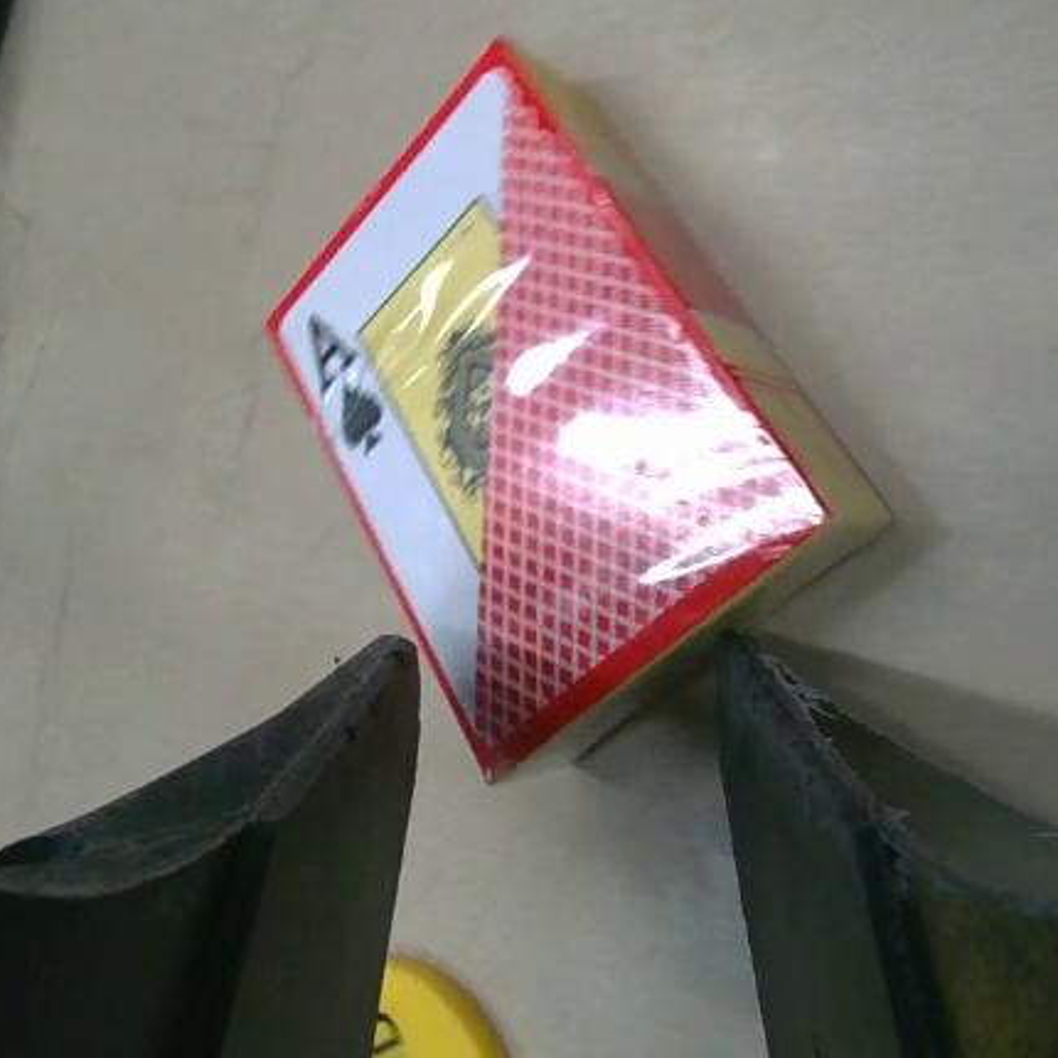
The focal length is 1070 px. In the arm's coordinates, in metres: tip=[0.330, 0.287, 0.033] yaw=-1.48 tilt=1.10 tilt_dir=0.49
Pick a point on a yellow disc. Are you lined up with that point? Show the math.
Yellow disc: at (451, 1010)
Spot straight below the gripper: (562, 671)
Error right in the image: about -0.036 m
Error up in the image: about -0.056 m
Image right, in the arm's axes = (cos(yaw), sin(yaw)) = (cos(-1.48), sin(-1.48)) = (0.091, -0.996)
Image up, in the arm's axes = (-sin(yaw), cos(yaw)) = (0.996, 0.091)
Move = error right * image right + error up * image up = -0.036 * (0.091, -0.996) + (-0.056) * (0.996, 0.091) = (-0.059, 0.031) m
Goal = tip + move = (0.330, 0.287) + (-0.059, 0.031) = (0.271, 0.318) m
Length of the move = sqrt((-0.059)^2 + 0.031^2) = 0.067 m
Lined up (within 0.02 m)? 0.067 >= 0.02, so no
